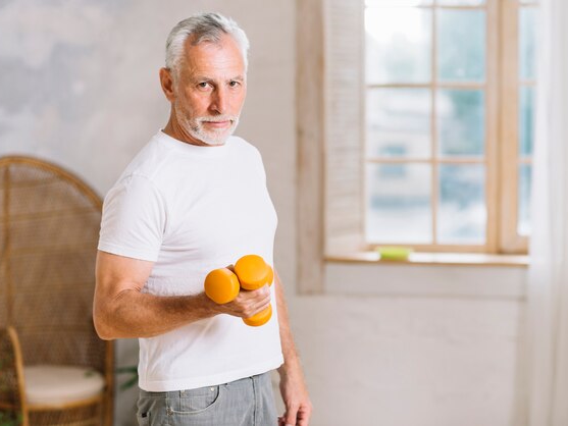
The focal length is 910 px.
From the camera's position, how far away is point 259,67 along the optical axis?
3713 mm

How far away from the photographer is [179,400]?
1.86 m

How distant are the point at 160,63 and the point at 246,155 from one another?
1.91 m

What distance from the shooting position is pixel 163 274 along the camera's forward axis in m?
1.86

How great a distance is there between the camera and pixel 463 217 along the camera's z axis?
153 inches

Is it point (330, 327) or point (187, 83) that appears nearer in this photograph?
point (187, 83)

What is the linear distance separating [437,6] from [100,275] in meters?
2.49

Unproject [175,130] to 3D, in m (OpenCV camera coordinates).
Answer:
(-0.23, -0.17, 1.93)

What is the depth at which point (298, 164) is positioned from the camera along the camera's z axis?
3.70 m

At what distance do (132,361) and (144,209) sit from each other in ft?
7.45

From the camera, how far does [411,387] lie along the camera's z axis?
3.67 meters

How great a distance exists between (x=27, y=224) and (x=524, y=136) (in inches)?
84.5

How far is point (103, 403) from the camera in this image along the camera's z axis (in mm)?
3807

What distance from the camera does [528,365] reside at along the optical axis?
355 centimetres

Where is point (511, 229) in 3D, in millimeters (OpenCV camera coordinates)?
(953, 71, 3802)

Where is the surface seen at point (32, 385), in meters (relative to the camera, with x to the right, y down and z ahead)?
(-0.98, 0.67, 3.55)

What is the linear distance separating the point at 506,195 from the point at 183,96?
2246 millimetres

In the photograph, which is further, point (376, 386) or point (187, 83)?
point (376, 386)

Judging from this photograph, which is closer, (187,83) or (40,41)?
(187,83)

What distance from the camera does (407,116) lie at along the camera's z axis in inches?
153

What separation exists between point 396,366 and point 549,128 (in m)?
1.12
